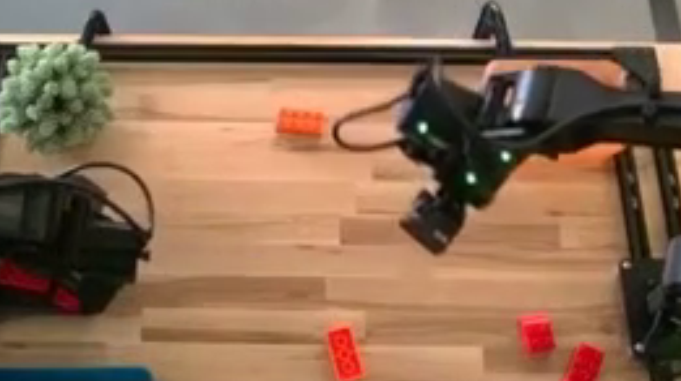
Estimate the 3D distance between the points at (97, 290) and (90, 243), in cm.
13.3
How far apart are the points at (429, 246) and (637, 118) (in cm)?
25.0
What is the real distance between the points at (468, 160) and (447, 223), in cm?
6.9
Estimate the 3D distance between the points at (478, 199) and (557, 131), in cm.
16.9
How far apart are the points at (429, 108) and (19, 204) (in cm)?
39.1
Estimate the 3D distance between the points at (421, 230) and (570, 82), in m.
0.215
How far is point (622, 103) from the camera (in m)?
0.714
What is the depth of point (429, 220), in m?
0.858
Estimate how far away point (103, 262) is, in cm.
83.5
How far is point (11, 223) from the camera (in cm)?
74.9
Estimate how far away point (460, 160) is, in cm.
85.2
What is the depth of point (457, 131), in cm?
79.7
